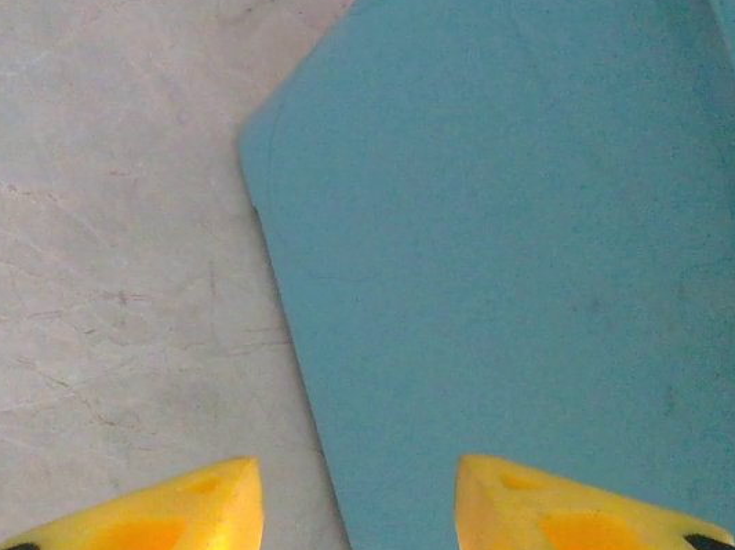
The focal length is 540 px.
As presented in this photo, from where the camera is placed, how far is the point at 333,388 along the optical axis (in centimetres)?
20.2

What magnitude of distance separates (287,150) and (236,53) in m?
0.072

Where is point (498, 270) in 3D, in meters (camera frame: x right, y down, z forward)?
(0.035, -0.001, 0.145)

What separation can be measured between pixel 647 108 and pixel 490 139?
39mm

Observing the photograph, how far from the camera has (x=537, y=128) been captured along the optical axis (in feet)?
0.429

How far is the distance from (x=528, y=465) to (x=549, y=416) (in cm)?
1.6

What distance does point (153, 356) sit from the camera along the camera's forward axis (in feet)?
0.601

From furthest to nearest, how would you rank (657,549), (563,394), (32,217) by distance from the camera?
(32,217) → (563,394) → (657,549)

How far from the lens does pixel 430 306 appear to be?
0.163m

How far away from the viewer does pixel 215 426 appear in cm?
19.2

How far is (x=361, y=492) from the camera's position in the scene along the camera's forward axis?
0.198 m

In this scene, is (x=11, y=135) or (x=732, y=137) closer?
(x=732, y=137)

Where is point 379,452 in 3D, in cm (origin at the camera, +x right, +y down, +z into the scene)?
(0.4, 6.2, 18.8)

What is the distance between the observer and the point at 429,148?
155mm

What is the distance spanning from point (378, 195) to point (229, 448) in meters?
0.105

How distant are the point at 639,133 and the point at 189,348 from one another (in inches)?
6.08

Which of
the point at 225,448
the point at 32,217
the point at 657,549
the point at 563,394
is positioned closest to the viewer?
the point at 657,549

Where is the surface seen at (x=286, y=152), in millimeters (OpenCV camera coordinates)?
(-30, -46, 202)

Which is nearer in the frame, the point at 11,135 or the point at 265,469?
the point at 11,135

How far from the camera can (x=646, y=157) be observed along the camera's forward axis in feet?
0.373

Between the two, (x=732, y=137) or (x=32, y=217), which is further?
(x=32, y=217)

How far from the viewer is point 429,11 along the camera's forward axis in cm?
14.7

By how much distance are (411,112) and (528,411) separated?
90mm
